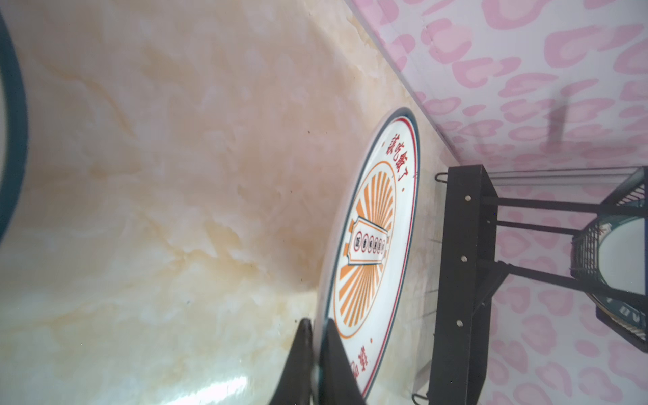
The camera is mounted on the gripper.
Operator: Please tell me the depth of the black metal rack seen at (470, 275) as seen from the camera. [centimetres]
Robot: Approx. 35.9 centimetres
